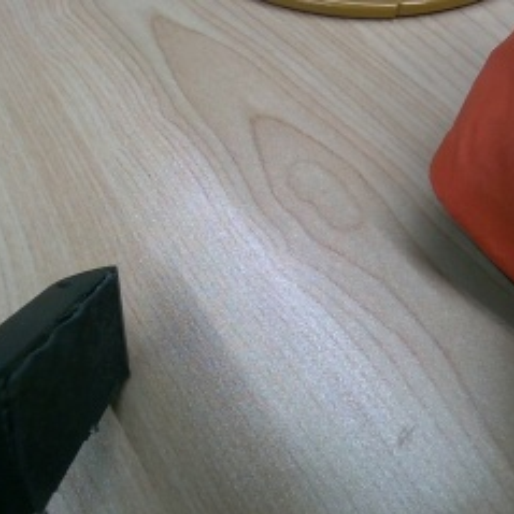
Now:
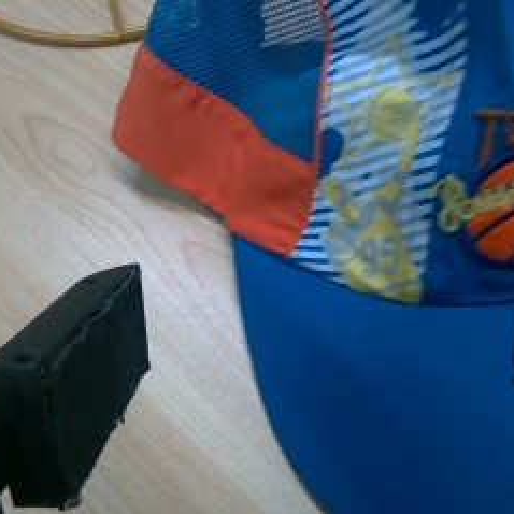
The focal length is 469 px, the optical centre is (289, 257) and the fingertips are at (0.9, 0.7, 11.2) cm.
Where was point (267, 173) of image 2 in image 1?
out of view
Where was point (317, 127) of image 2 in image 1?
out of view
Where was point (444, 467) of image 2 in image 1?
out of view
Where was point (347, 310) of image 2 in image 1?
out of view
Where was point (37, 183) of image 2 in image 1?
[265, 232]
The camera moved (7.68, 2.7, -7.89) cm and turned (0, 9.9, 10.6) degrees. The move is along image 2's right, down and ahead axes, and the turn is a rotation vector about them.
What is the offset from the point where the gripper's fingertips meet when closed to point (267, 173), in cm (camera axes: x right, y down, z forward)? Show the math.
In image 1: out of view, so can't triangulate
Estimated depth ≈ 15.8 cm
Right of the camera = (x - centre x) * depth / focal length = (267 - 289) * 15.8 / 469 = -0.7 cm
Down from the camera = (y - centre y) * depth / focal length = (173 - 257) * 15.8 / 469 = -2.8 cm
Offset = (right, down, depth) - fingertips = (-0.7, -2.8, 15.8) - (0.9, 0.7, 11.2) = (-1.6, -3.5, 4.6) cm
Between the fingers? no
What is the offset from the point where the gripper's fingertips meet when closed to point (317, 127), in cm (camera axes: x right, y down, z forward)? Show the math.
In image 1: out of view, so can't triangulate
Estimated depth ≈ 14.2 cm
Right of the camera = (x - centre x) * depth / focal length = (317 - 289) * 14.2 / 469 = 0.8 cm
Down from the camera = (y - centre y) * depth / focal length = (127 - 257) * 14.2 / 469 = -3.9 cm
Offset = (right, down, depth) - fingertips = (0.8, -3.9, 14.2) - (0.9, 0.7, 11.2) = (-0.1, -4.6, 3.0) cm
Between the fingers? no
